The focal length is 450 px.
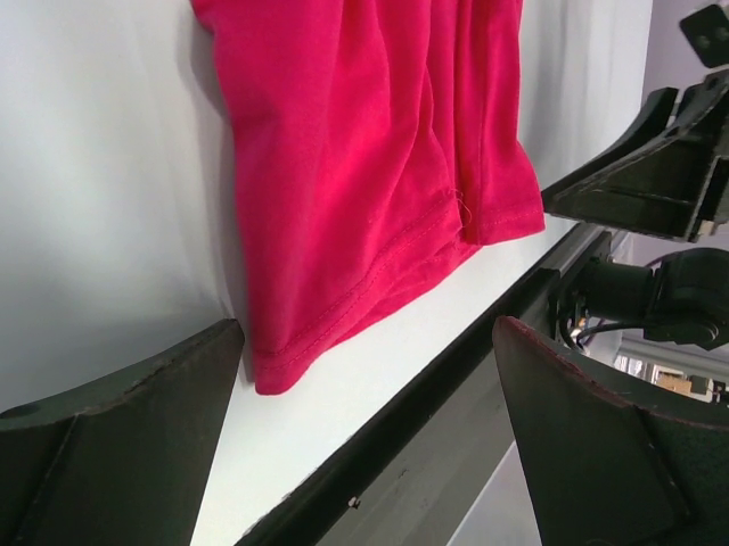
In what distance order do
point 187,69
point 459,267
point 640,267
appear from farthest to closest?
point 640,267 > point 459,267 > point 187,69

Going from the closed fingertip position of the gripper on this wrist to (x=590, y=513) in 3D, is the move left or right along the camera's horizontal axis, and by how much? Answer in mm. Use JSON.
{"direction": "right", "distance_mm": 47}

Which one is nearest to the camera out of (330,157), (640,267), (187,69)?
(187,69)

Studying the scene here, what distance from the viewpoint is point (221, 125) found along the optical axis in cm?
14.1

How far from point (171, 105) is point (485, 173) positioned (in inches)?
6.96

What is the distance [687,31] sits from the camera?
11.77 inches

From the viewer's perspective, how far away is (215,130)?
0.459 ft

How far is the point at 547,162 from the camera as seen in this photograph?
1.213 feet

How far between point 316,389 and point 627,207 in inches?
9.09

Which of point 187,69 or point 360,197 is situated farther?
point 360,197

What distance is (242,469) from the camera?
0.555 feet

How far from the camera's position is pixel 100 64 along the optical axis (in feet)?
0.37

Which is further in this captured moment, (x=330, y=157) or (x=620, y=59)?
(x=620, y=59)

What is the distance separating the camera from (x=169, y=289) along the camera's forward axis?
0.14m

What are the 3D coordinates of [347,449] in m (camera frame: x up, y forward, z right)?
(-0.093, 0.229, -0.008)

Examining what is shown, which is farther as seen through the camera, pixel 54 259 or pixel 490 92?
pixel 490 92

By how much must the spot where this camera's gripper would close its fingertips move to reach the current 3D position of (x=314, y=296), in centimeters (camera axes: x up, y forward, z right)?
(0.8, 2.1, -1.6)

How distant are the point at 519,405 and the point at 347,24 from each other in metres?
0.14

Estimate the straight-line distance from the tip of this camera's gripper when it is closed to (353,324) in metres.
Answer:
0.04

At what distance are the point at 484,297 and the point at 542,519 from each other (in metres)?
0.22

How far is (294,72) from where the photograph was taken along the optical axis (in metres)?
0.14

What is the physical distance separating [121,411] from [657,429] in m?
0.09

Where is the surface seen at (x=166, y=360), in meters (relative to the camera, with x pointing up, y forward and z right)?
(-0.021, 0.104, -0.046)

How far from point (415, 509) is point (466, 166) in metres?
0.21

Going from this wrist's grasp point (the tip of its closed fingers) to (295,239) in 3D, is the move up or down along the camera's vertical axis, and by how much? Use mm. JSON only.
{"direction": "up", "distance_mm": 28}

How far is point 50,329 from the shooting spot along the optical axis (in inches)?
4.48

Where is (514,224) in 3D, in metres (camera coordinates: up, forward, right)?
(0.028, 0.269, 0.092)
